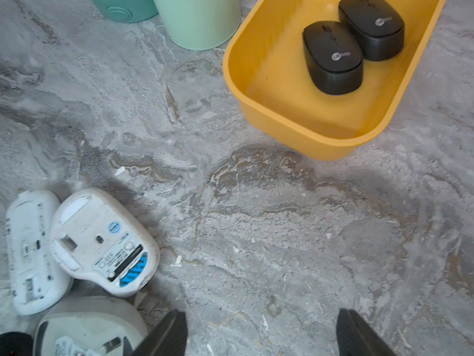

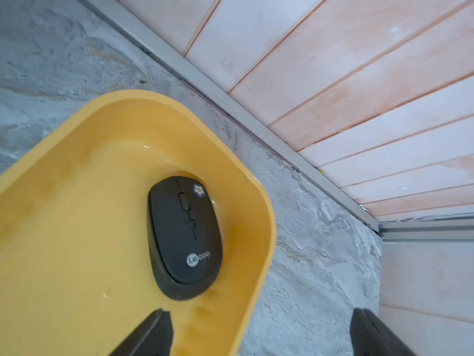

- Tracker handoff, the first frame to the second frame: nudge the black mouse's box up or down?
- down
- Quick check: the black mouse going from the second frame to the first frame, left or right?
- right
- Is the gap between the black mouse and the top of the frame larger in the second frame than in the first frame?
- yes
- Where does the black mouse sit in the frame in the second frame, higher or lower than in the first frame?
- lower
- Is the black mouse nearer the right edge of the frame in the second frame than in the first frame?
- no
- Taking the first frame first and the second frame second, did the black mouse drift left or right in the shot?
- left
